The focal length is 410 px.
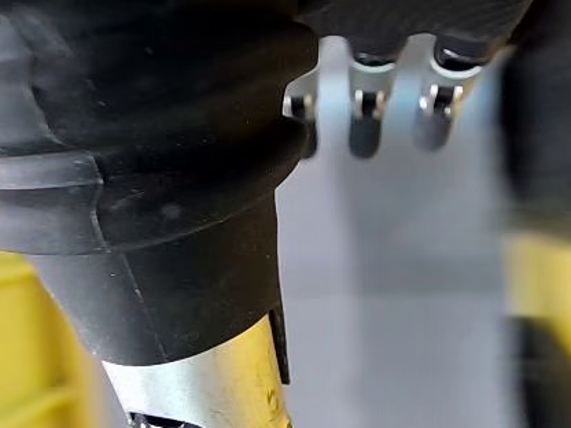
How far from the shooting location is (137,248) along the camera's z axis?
0.07 meters

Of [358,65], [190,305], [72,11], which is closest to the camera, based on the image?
[72,11]

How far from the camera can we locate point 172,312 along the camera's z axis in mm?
78

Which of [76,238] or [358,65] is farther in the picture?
[358,65]

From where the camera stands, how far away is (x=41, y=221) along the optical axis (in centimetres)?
6.2

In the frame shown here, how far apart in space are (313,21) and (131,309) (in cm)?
6.6

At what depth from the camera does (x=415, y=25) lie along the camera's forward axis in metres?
0.09

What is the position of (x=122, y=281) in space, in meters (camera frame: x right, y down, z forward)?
(-0.028, 0.012, 0.073)

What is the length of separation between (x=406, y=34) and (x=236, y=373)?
0.08m

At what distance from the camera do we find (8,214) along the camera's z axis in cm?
6.4

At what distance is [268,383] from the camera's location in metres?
0.10

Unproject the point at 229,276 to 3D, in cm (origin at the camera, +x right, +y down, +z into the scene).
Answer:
(-1.0, 1.2, 7.9)

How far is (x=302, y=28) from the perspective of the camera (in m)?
0.06

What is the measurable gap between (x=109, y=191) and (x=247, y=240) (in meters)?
0.03

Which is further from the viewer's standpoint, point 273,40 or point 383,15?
point 383,15

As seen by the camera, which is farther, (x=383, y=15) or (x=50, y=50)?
(x=383, y=15)

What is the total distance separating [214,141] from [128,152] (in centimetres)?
1.2

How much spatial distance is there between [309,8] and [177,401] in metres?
0.08

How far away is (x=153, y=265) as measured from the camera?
0.07 metres

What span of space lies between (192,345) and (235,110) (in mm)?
49

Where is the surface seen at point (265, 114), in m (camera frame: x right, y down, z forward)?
(-0.003, -0.016, 0.067)

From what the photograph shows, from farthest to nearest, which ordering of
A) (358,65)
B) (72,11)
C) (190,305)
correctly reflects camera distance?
(358,65), (190,305), (72,11)

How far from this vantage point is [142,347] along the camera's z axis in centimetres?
8.2
